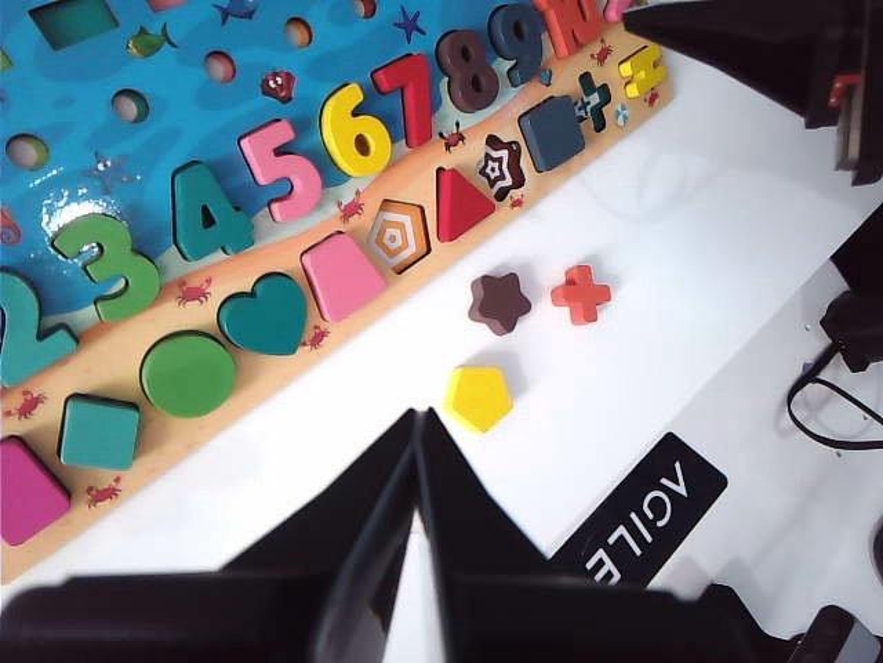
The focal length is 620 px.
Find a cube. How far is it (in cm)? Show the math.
Pixel: (559, 134)
Endpoints: (542, 103), (564, 162)
Span in pixels = √((564 - 542)² + (162 - 103)²) = 63 px
Real span ≈ 3.5 cm
Depth = focal length · real span / span in pixels = 620 · 3.5 / 63 = 34.4 cm
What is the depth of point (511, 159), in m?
0.346
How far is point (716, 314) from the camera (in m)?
0.421
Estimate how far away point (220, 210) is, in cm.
25.2
